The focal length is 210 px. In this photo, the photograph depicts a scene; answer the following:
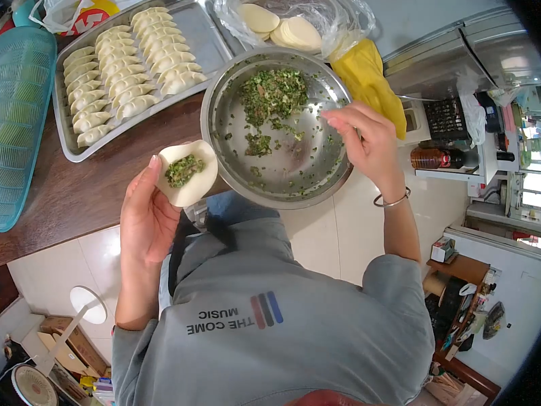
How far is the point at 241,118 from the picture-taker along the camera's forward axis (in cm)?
31.0

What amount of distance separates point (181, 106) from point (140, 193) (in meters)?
0.184

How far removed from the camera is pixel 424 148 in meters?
1.266

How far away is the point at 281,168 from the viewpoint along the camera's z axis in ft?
1.113

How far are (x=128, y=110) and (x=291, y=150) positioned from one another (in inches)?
10.76

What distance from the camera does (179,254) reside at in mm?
432

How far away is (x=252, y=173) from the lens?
318 mm

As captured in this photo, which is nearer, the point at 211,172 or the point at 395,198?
the point at 211,172

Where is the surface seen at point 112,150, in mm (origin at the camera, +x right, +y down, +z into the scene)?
(-255, -83, 257)

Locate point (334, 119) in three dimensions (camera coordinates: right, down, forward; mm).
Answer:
(78, -98, 226)

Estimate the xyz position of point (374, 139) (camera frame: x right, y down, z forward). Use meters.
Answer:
(0.117, -0.069, 0.204)

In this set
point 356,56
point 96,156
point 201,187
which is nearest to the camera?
point 201,187

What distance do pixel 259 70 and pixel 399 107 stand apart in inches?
11.85

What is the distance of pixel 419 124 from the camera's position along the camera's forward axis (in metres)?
0.907

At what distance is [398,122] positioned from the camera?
0.354 m

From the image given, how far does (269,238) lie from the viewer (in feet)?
1.621

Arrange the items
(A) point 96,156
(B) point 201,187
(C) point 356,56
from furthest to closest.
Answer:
(C) point 356,56 → (A) point 96,156 → (B) point 201,187

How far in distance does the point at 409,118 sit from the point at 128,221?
5.757 feet

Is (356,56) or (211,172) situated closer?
(211,172)

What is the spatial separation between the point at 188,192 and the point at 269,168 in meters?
0.160

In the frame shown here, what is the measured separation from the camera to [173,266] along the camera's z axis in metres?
0.409

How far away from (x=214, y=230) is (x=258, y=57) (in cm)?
37.2
